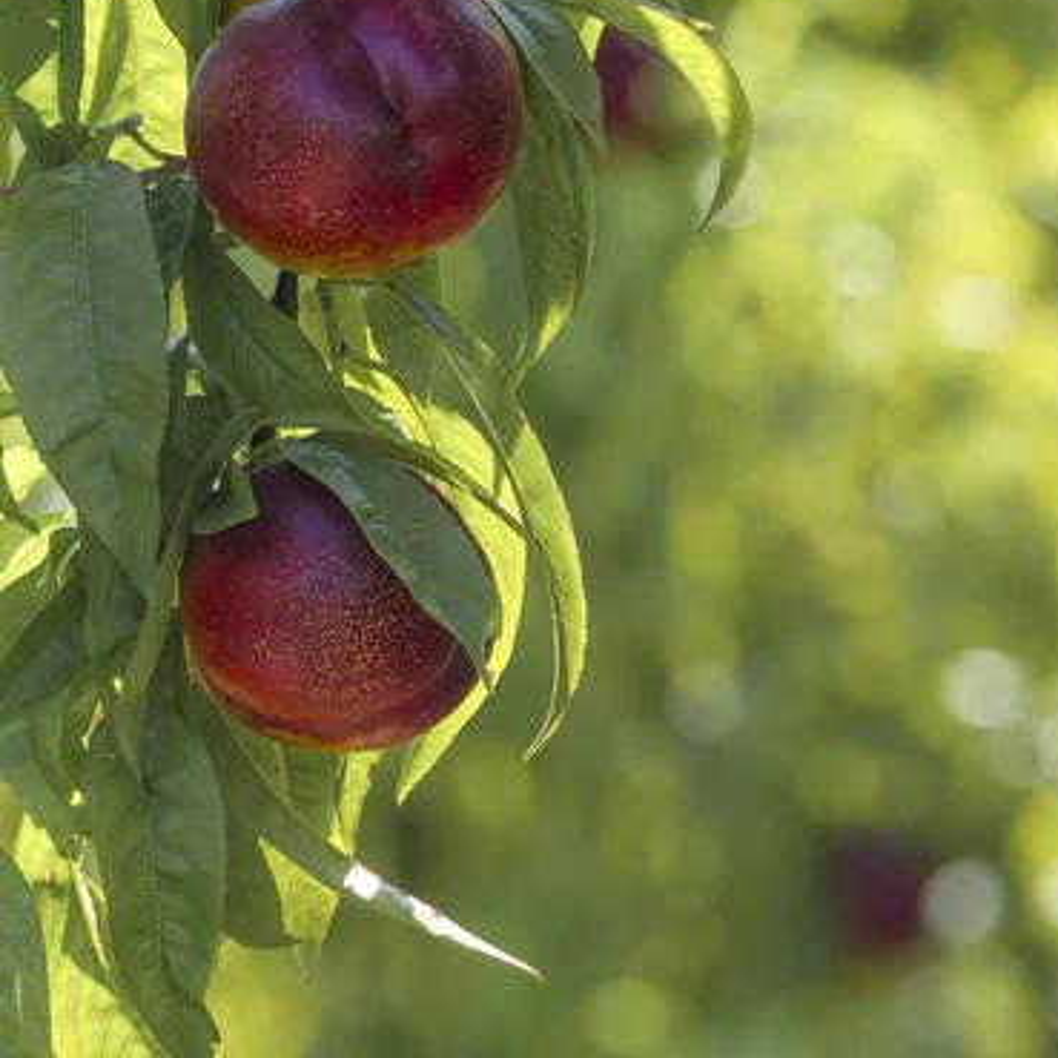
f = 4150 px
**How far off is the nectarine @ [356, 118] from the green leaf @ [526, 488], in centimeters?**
10.1cm

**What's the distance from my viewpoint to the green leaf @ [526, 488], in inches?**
34.5in

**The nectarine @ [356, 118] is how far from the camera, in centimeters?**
82.0cm

